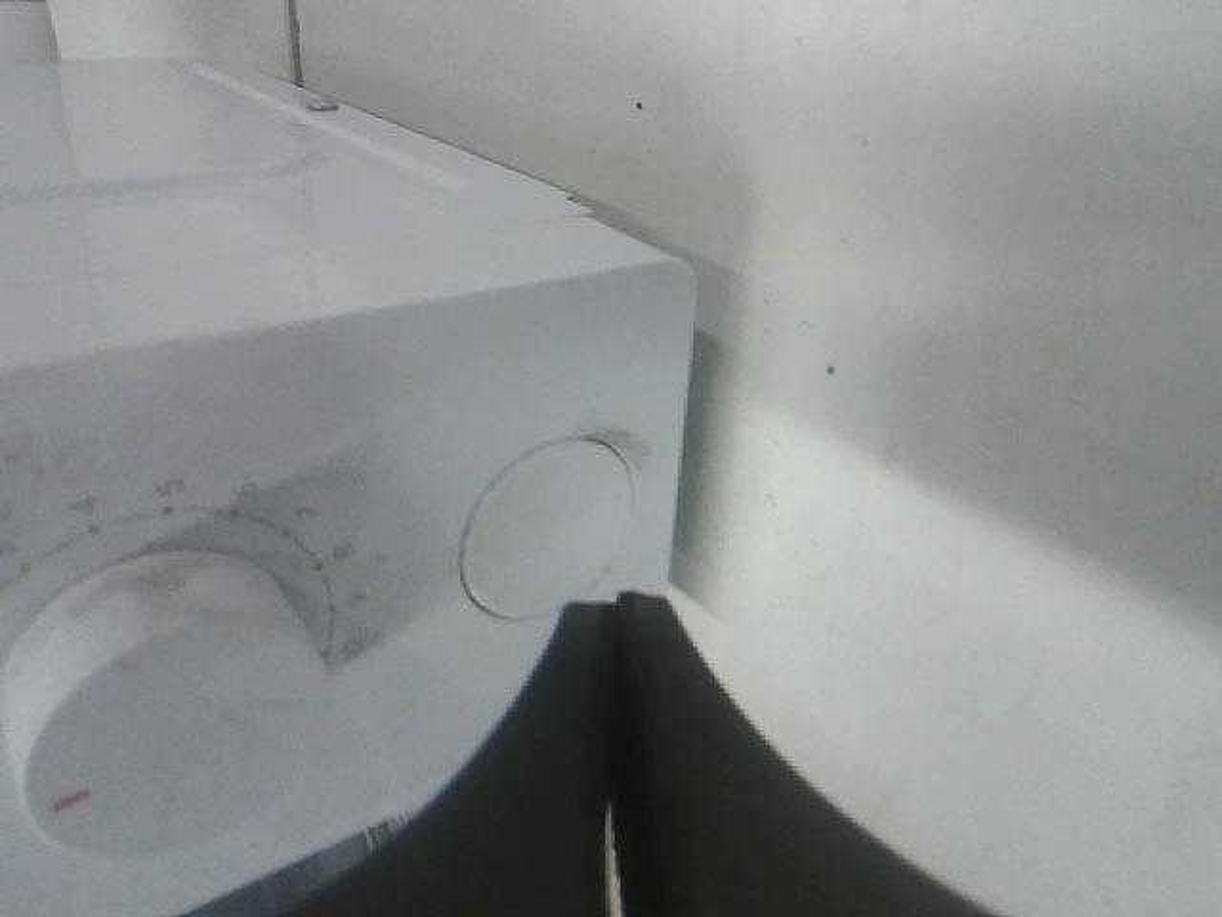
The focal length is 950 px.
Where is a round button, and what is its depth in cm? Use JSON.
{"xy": [548, 526], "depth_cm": 16.2}
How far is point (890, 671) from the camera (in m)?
0.170
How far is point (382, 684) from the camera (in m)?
0.155
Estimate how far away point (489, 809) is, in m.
0.073
